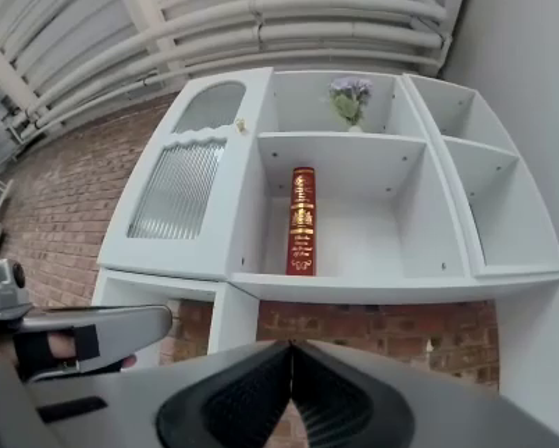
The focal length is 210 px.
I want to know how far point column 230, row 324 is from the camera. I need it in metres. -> ~0.314 metres
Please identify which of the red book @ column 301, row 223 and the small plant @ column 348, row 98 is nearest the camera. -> the red book
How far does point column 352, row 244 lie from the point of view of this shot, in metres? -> ~0.559 metres
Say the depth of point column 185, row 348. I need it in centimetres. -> ~54.4 centimetres
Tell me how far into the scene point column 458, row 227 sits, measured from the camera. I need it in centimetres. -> ~29.9 centimetres
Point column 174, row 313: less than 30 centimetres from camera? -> no
